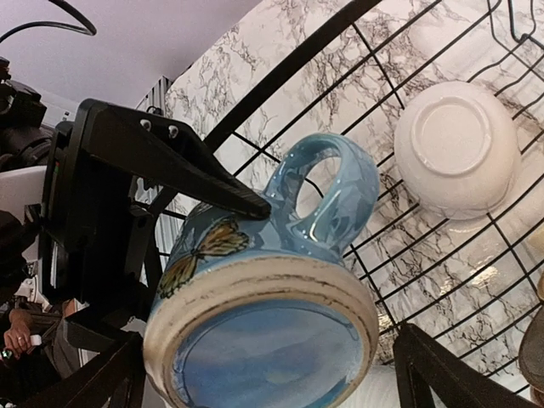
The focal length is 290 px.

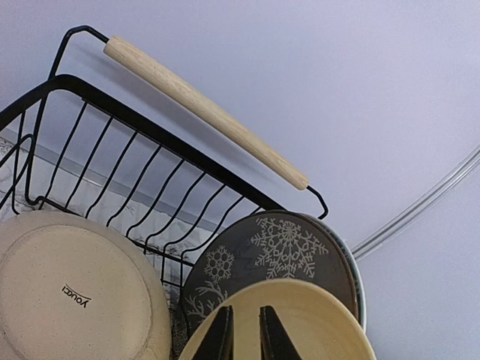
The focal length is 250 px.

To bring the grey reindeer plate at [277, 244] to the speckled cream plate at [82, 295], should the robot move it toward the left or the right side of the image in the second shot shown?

left

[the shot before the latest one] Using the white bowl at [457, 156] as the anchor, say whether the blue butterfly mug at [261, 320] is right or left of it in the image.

left

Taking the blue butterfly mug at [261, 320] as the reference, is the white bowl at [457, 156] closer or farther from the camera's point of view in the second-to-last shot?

farther

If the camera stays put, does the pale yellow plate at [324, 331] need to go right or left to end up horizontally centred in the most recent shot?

left

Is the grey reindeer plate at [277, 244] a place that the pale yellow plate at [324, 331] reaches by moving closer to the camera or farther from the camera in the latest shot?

farther

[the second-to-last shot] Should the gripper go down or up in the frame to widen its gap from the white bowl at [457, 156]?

down

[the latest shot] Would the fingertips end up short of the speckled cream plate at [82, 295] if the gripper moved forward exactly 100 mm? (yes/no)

no

